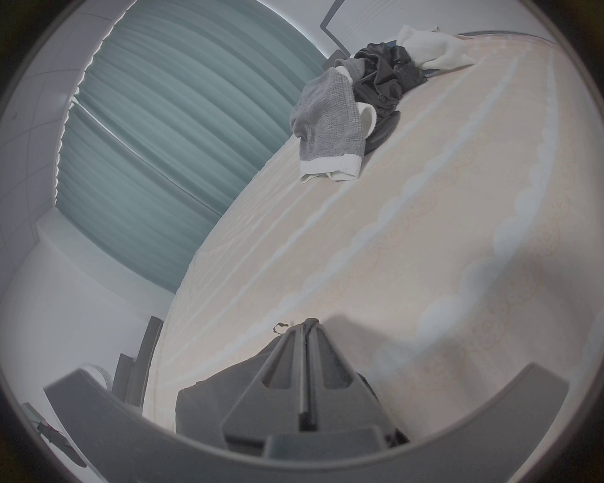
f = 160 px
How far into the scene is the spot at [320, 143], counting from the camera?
21.2 centimetres.
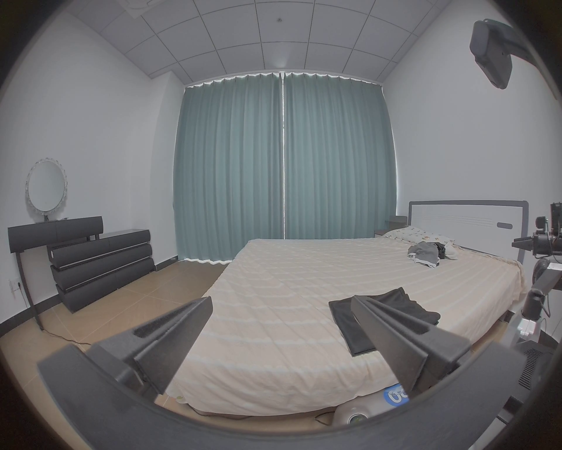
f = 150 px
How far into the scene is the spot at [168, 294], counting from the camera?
111.1 centimetres.
